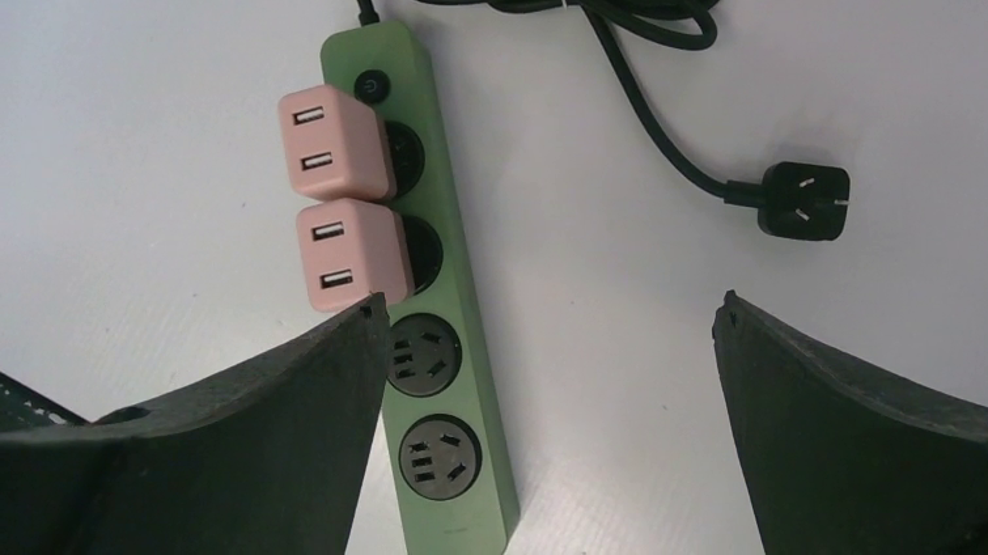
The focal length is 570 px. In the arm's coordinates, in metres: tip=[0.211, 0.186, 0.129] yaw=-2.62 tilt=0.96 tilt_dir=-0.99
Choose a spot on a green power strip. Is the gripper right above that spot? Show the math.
Green power strip: at (459, 525)
Spot straight below the gripper: (579, 293)
Gap right in the picture: about -0.051 m
Gap up in the picture: about -0.099 m
Picture right, in the arm's axes = (cos(yaw), sin(yaw)) = (cos(-2.62), sin(-2.62)) = (-0.867, -0.498)
Picture up, in the arm's axes = (-sin(yaw), cos(yaw)) = (0.498, -0.867)
Move = gap right * picture right + gap up * picture up = -0.051 * (-0.867, -0.498) + (-0.099) * (0.498, -0.867) = (-0.005, 0.111) m
Target = tip + move = (0.211, 0.186) + (-0.005, 0.111) = (0.206, 0.297) m
Distance to move = sqrt((-0.005)^2 + 0.111^2) = 0.111 m
Lined up (within 0.02 m)? 0.111 >= 0.02, so no
